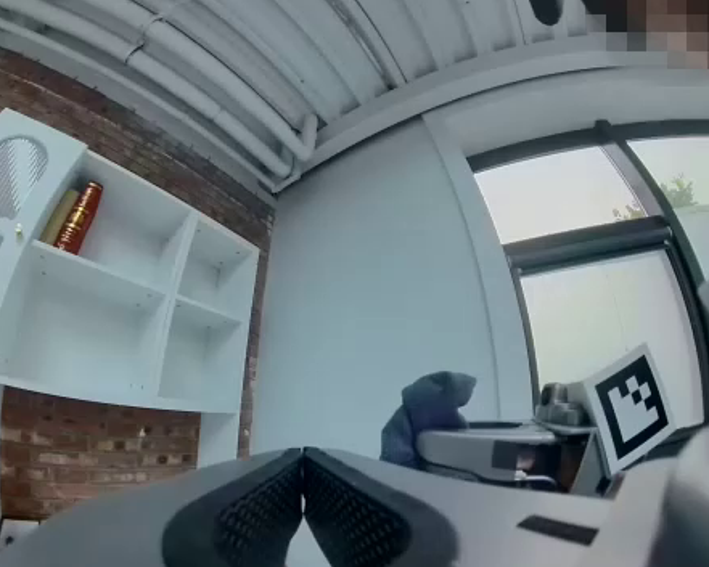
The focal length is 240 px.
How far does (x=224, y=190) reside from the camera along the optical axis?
4.133ft

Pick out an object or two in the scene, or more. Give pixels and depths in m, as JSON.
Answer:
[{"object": "cloth", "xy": [428, 411], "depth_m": 0.177}]

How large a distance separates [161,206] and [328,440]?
3.460ft

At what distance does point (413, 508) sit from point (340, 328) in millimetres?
973

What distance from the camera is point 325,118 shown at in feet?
4.734

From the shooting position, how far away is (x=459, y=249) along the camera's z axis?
929 millimetres

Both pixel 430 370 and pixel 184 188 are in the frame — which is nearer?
pixel 430 370

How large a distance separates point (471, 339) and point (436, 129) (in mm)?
1086

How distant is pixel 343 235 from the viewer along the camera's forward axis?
4.044ft

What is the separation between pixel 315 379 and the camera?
955mm

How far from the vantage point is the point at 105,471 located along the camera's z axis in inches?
14.76

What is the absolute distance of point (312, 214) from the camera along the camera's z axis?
4.651 ft

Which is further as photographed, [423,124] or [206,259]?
[423,124]

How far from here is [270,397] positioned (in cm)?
101.6

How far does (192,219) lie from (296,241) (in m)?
0.708

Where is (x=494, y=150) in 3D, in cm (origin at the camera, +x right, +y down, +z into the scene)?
(85.6, -82.1, 137.9)

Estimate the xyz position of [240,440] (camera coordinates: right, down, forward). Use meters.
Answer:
(-0.521, 0.737, 0.898)

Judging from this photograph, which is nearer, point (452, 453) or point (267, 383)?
point (452, 453)
